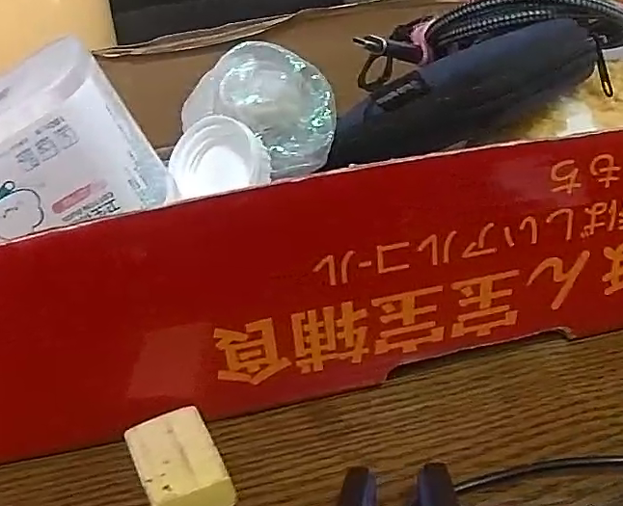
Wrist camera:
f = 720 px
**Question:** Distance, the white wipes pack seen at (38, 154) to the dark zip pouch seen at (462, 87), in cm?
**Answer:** It comes to 13.6 cm.

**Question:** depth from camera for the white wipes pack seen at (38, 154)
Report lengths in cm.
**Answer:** The camera is 20.6 cm from the white wipes pack seen at (38, 154).

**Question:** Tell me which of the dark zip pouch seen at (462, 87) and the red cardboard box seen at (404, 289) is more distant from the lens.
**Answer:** It would be the dark zip pouch.

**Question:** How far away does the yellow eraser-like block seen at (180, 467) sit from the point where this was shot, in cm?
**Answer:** Maybe 17.4 cm.

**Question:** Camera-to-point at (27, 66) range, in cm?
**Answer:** Roughly 21.8 cm from the viewpoint.

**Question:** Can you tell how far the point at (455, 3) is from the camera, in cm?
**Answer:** About 37.6 cm.

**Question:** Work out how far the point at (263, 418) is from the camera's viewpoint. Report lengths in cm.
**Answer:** About 20.2 cm from the camera.

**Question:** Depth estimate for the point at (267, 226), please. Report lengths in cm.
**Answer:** Roughly 17.2 cm.

